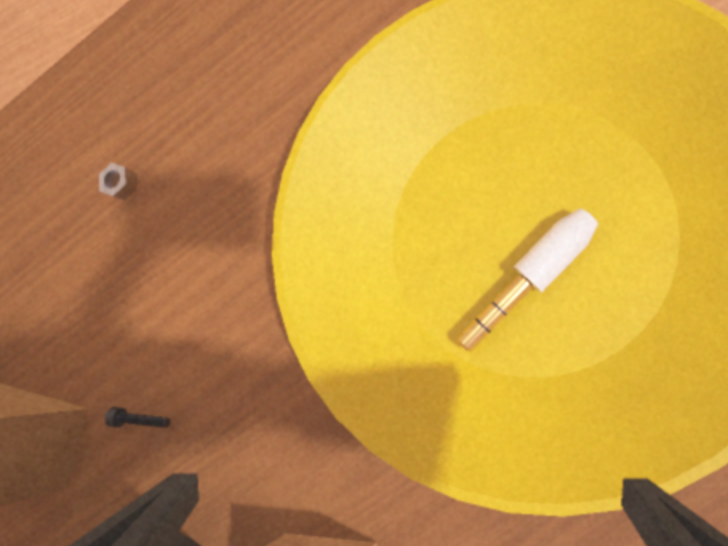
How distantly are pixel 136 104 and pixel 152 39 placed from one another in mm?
31

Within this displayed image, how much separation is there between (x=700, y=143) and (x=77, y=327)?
9.59 inches

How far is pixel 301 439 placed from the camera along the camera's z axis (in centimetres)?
19.4

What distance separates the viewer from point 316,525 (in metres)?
0.19

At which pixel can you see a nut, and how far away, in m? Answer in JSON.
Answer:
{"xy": [114, 176], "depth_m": 0.237}

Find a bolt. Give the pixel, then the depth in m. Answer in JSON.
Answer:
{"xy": [124, 417], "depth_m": 0.213}

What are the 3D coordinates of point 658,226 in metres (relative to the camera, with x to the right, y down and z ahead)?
(0.094, -0.015, 0.162)

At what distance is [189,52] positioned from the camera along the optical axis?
0.24 metres

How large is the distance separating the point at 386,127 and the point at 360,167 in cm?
1.7

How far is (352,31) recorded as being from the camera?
0.21m

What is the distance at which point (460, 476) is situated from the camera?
15.3 centimetres

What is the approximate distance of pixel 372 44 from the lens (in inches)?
7.21

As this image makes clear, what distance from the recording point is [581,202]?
0.560ft

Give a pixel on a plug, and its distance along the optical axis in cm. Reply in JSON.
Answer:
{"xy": [533, 273], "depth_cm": 16.1}

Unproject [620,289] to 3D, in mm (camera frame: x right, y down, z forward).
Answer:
(82, 5, 163)

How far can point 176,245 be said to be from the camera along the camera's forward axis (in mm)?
225

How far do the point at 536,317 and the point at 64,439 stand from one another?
0.18 metres

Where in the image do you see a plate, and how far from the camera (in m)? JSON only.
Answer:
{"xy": [487, 176], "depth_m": 0.183}
